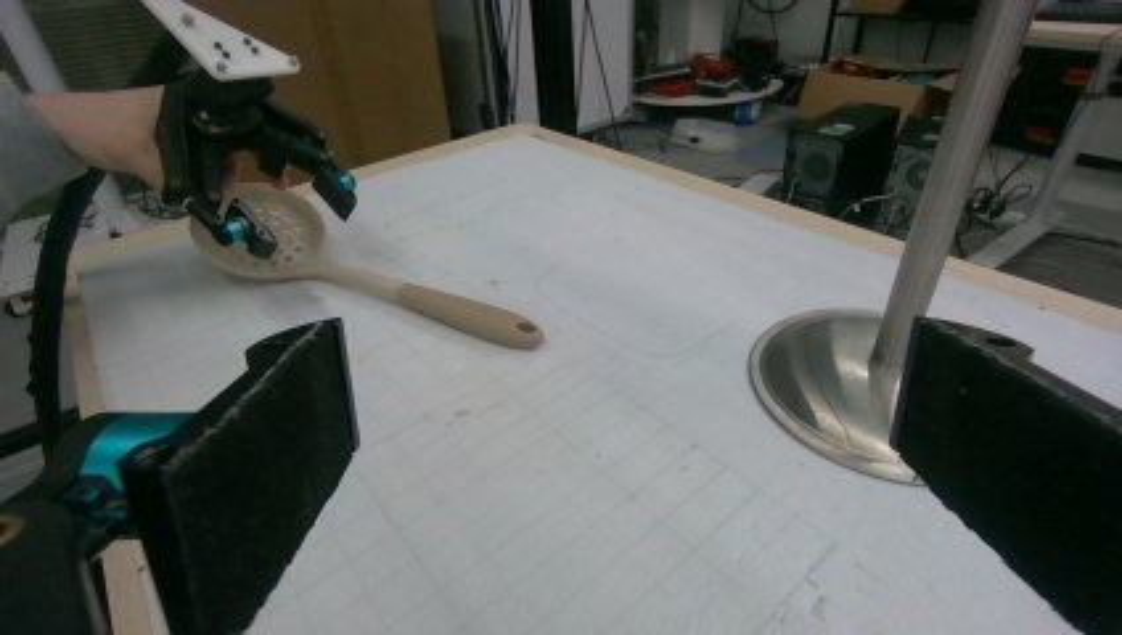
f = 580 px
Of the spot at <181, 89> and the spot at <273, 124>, the spot at <273, 124> is lower.
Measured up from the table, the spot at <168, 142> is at 12.8 centimeters.
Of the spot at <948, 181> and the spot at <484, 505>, the spot at <484, 505> is lower.
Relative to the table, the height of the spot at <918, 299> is 6.4 centimeters.
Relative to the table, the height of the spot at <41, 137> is 13.8 centimeters.
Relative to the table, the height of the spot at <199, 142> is 12.3 centimeters.
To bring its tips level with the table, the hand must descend 16.0 centimeters.
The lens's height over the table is 22.8 centimeters.
